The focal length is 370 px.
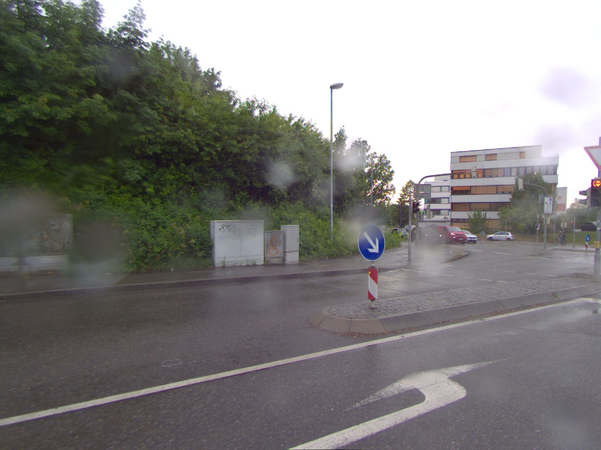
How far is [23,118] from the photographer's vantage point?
469 inches

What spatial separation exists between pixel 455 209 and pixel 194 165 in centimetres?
6822

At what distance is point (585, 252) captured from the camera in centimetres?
2944

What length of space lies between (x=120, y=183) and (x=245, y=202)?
5189 mm

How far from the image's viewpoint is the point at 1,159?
12.2m

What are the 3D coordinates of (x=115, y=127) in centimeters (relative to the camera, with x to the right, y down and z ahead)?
(-646, -330, 1354)

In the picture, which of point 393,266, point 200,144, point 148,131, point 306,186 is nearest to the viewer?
point 393,266

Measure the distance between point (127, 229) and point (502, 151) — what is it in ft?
239

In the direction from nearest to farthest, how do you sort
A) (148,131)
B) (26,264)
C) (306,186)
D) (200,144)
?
(26,264) → (148,131) → (200,144) → (306,186)

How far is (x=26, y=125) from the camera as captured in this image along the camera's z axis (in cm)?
1265

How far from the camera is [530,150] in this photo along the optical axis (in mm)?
65848

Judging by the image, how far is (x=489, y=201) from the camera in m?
70.1

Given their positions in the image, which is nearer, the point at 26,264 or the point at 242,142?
the point at 26,264

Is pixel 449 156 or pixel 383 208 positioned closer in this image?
pixel 383 208

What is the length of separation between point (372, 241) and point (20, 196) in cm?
1073

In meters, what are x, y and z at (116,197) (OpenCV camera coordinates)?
(-6.27, -0.92, 13.17)

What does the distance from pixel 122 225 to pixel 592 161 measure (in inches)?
571

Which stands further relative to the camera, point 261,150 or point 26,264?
point 261,150

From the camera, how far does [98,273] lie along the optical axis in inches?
436

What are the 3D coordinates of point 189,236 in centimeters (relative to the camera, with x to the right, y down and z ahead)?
(-366, 38, 1254)

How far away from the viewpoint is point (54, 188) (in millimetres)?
12595

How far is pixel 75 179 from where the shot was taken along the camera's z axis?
13.5 m

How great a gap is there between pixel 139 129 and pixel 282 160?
261 inches
